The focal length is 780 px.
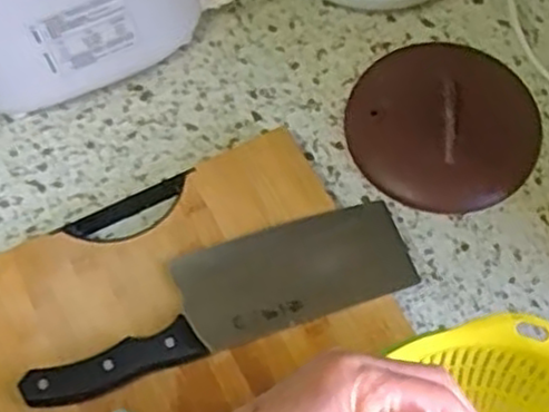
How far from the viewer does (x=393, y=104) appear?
684 millimetres

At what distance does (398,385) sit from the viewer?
317 mm

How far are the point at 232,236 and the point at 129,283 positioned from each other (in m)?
0.086

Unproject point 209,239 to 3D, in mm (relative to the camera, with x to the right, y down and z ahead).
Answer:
(-50, 27, 624)

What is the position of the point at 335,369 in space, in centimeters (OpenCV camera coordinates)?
(2.5, 6.7, 31.8)

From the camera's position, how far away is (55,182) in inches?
26.83

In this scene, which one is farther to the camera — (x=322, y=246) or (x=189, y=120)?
(x=189, y=120)

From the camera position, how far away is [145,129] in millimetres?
703

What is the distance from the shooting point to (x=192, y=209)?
634 mm

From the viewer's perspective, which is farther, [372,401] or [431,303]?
[431,303]

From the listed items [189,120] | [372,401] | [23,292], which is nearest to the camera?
[372,401]

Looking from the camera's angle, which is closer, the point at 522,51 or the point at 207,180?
the point at 207,180

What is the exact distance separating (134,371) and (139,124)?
0.771 ft

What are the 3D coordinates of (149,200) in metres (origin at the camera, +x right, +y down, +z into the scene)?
(-0.101, -0.003, 0.656)

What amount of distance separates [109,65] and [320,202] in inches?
8.29

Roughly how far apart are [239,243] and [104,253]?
10.5cm

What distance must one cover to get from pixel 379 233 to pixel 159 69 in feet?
0.836

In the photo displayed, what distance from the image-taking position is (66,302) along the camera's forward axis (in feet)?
1.980

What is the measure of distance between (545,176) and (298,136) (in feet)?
0.712

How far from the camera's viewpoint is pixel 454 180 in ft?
2.134

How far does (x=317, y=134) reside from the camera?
691 mm

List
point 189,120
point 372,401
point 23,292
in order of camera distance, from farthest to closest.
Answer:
point 189,120 → point 23,292 → point 372,401

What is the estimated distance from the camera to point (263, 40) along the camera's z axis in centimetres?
74.0
